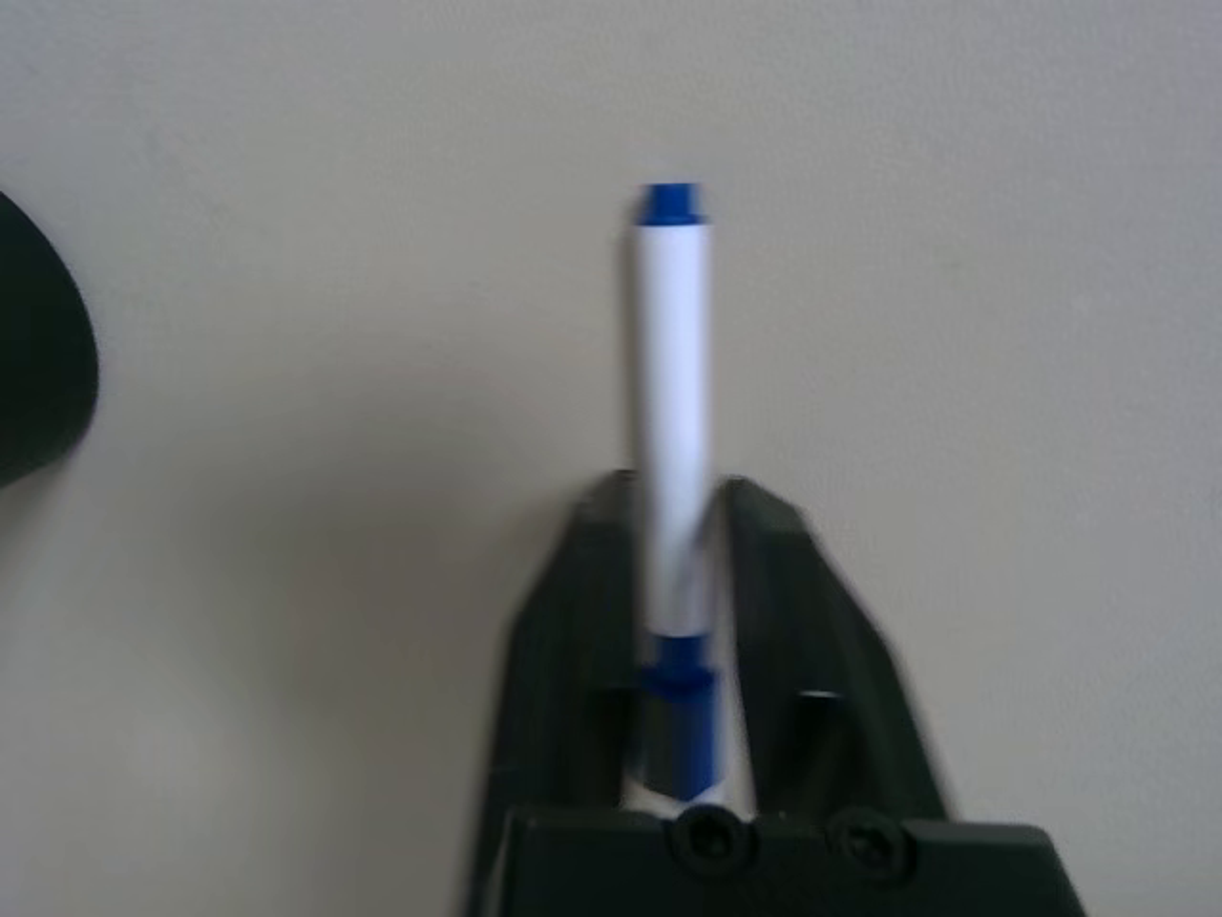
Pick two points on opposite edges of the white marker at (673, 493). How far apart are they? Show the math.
True size ≈ 1.2 cm
Edges: (638, 494), (710, 492)
Size in pixels = √((710 - 638)² + (494 - 492)²) = 72 px
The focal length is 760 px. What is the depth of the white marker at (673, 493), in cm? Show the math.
Distance from the camera = focal length × true size / size in pixels = 760 × 1.2 / 72 = 12.7 cm
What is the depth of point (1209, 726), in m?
0.131
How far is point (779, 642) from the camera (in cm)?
8.6
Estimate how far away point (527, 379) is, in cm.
12.9
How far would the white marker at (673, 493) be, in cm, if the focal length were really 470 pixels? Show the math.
Distance from the camera = focal length × true size / size in pixels = 470 × 1.2 / 72 = 7.8 cm
